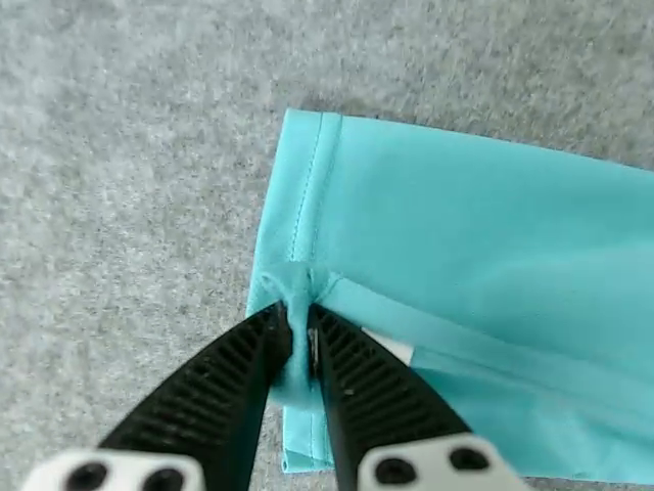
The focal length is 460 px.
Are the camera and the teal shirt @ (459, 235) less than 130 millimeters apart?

Nope

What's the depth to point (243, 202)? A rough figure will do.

~169 millimeters

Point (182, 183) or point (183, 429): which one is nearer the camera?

Point (183, 429)

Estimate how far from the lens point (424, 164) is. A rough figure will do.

~165 millimeters

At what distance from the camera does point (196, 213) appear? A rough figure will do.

~170 millimeters

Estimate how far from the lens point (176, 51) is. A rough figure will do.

~165 millimeters

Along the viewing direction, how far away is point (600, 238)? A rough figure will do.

~163 millimeters

